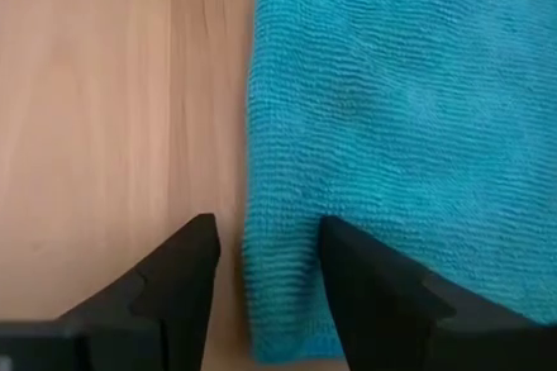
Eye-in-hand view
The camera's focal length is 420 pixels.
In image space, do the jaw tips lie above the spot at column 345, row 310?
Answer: Yes.
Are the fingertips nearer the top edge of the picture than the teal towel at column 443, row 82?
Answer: No.
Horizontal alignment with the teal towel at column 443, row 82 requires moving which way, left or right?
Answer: Easy: right.
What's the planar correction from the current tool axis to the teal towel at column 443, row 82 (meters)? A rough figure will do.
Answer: You'd move 0.05 meters to the right and 0.03 meters up.
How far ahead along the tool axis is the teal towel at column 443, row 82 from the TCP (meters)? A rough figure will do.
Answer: Around 0.03 meters to go.
